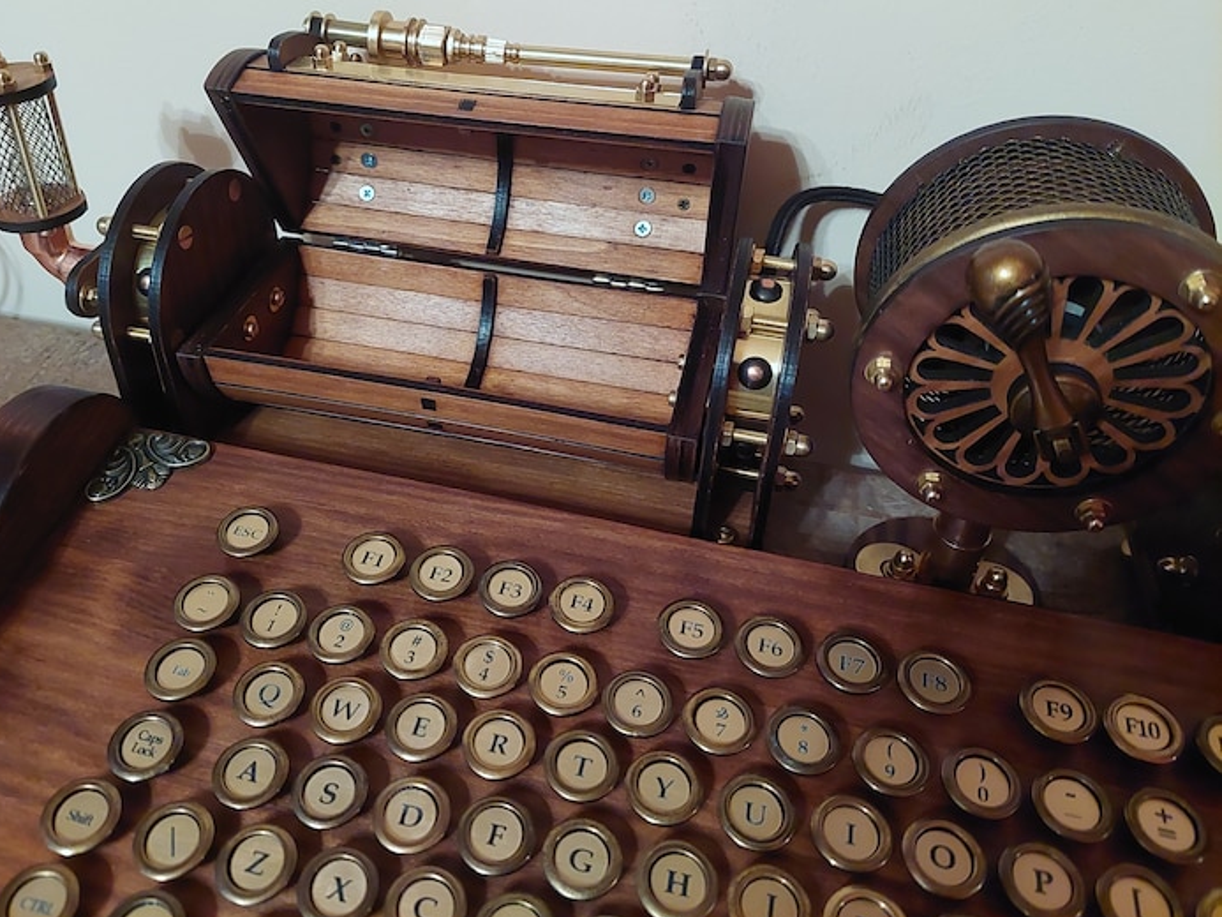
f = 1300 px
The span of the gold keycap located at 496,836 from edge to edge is 18 millimetres.
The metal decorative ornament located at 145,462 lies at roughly 392 millimetres from the camera.
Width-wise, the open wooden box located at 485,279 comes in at 167 millimetres.
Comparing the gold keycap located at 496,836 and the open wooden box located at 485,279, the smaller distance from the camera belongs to the gold keycap.
